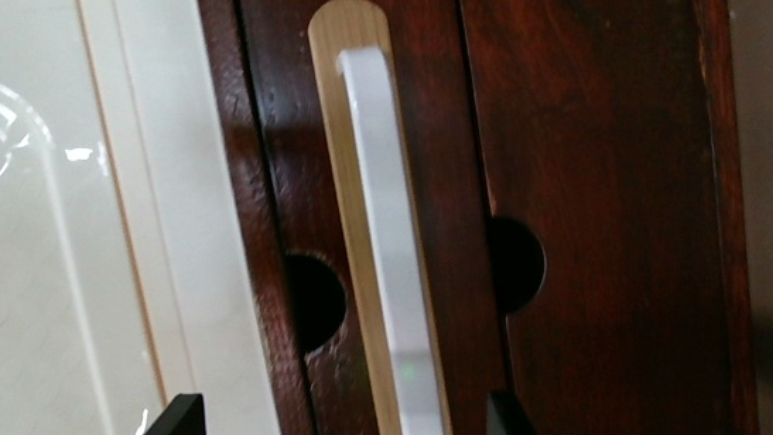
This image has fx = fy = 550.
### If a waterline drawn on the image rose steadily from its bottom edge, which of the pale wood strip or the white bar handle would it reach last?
The pale wood strip.

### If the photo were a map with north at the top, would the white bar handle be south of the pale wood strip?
Yes.

